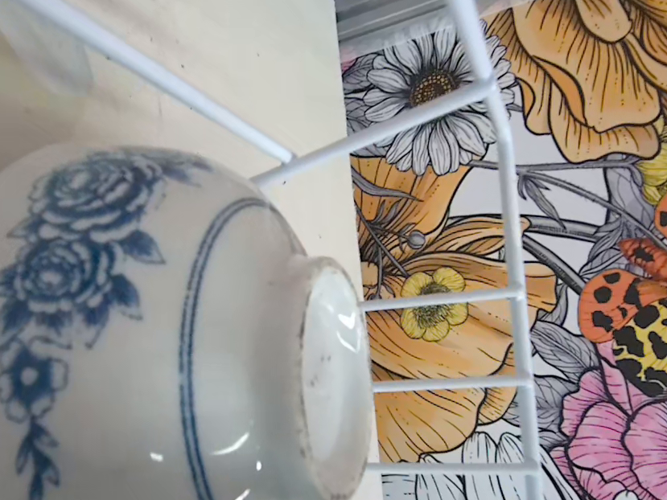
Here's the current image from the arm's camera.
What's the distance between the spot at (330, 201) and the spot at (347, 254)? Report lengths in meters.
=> Roughly 0.042 m in a straight line.
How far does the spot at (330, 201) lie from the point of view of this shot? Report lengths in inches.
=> It's roughly 15.3 in from the lens.
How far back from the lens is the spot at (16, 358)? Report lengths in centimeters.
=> The spot at (16, 358) sits about 7.4 cm away.
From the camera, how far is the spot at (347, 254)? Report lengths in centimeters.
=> It's about 40.7 cm away.
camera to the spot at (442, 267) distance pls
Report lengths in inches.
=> Approximately 19.6 in.
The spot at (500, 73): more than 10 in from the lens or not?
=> Yes.
